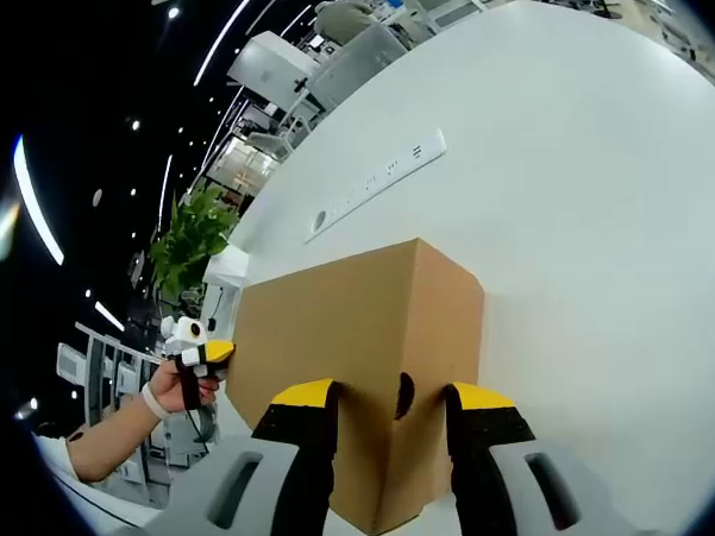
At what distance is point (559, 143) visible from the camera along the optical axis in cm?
15.4

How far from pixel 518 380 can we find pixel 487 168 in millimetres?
198

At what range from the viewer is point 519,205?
17.6cm

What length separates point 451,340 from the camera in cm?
12.2

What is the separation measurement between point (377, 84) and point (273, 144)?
195.0 centimetres

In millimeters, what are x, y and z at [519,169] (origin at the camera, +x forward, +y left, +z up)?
(184, -147, 93)

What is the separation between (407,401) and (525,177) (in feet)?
0.678

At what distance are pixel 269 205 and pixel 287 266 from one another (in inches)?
18.12

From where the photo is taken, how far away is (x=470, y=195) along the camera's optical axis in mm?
220

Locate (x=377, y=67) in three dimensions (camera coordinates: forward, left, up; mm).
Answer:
(763, -59, 804)

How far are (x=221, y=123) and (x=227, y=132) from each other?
1.009 feet

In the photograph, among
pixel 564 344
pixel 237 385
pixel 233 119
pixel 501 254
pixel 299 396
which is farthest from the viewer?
pixel 233 119

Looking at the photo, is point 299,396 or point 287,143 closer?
point 299,396

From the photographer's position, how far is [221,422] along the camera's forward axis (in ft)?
1.792

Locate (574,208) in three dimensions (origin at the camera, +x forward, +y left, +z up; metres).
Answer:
(0.135, -0.164, 0.048)

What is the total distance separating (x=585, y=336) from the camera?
4.15 inches

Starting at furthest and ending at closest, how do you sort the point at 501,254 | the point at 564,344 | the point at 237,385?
the point at 237,385 > the point at 501,254 > the point at 564,344

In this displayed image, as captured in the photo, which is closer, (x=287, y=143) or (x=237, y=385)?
(x=237, y=385)

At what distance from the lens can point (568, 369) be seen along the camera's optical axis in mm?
108

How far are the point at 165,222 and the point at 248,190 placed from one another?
7.358 feet

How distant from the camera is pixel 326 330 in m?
0.144

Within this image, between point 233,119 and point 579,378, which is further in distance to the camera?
point 233,119

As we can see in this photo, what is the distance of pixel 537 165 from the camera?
17.0 centimetres
